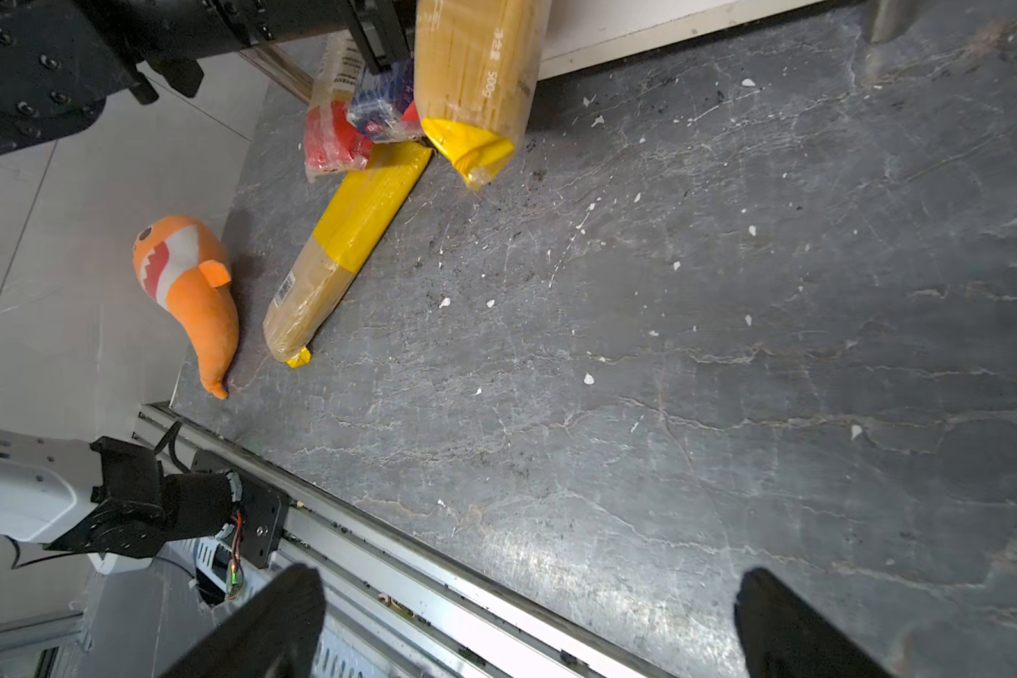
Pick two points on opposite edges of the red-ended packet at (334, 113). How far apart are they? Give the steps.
Actual span ≈ 11.8 cm
Endpoints: (326, 45), (341, 172)
Apparent span = sqrt((341 - 326)^2 + (172 - 45)^2) = 128 px
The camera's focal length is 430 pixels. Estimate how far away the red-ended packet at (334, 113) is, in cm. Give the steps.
Distance = focal length * actual span / apparent span = 430 * 11.8 / 128 = 39.6 cm
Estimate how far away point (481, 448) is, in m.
0.346
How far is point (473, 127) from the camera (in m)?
0.221
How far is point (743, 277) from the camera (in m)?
0.277
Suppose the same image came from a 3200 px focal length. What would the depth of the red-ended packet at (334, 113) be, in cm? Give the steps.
Distance = focal length * actual span / apparent span = 3200 * 11.8 / 128 = 295.0 cm
